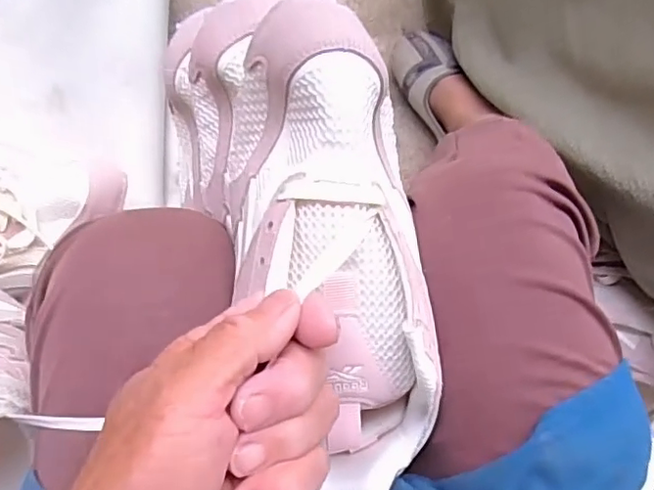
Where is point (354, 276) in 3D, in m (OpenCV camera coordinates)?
(0.012, 0.014, 0.253)

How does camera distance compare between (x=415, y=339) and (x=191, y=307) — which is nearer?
(x=415, y=339)

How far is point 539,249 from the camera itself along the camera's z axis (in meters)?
0.279

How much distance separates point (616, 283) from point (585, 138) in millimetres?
156

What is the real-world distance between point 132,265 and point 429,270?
142 millimetres

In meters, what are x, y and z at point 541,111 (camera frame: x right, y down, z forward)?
(0.198, -0.123, 0.540)

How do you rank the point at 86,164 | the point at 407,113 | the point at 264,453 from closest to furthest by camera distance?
the point at 264,453 < the point at 86,164 < the point at 407,113

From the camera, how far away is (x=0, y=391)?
31.2cm

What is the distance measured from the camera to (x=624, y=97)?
0.509 m

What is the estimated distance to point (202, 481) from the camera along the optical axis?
0.572 ft

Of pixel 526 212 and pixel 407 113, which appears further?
pixel 407 113

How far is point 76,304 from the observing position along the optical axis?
27.5cm

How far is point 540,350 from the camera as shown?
269mm

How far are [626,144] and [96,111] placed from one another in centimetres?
54.4

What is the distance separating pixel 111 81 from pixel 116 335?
0.493 meters

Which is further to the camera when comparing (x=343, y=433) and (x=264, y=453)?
(x=343, y=433)

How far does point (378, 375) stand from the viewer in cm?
25.8

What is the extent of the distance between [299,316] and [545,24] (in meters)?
0.483

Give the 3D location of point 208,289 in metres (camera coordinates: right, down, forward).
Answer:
(-0.057, 0.021, 0.283)

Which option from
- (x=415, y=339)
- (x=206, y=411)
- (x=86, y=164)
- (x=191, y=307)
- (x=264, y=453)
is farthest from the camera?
(x=86, y=164)

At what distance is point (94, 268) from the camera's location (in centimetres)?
27.8

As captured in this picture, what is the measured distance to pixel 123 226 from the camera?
28.5 cm

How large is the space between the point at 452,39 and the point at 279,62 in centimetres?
49.8
